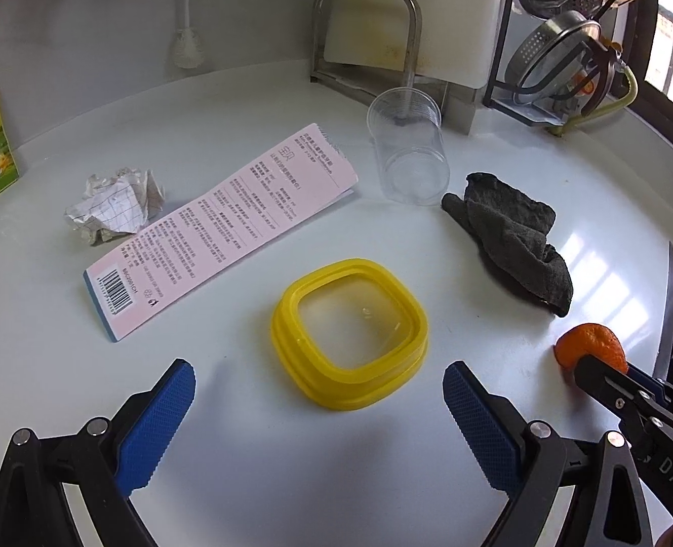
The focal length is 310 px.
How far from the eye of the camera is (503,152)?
0.33 m

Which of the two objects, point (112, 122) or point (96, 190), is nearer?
point (96, 190)

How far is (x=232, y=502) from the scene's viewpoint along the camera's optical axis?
0.10 meters

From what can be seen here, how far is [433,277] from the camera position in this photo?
183 mm

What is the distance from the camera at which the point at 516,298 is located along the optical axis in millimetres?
178

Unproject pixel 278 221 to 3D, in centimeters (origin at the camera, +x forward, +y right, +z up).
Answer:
(19.0, -3.6, 3.3)

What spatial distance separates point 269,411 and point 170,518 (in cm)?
6.9

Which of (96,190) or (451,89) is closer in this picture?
(96,190)

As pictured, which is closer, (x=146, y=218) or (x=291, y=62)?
(x=146, y=218)

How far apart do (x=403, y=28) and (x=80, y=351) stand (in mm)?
404

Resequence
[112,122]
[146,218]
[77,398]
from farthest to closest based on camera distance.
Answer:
[112,122] > [146,218] > [77,398]

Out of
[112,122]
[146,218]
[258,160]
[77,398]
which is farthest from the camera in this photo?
[112,122]

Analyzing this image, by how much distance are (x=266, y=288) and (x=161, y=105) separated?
1.192ft

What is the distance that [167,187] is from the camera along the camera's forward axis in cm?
22.4

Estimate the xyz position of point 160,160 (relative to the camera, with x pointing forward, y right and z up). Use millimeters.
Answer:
(254, -170, 111)

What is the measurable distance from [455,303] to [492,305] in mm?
27

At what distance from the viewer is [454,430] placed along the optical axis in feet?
0.40

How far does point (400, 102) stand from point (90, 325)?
280mm

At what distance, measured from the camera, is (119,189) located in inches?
5.63

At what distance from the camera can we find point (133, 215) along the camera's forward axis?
156 millimetres

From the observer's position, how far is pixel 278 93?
39.1 centimetres

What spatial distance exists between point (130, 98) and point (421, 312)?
1.468 ft

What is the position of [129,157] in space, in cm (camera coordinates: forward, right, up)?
(26.1, -22.0, 12.6)
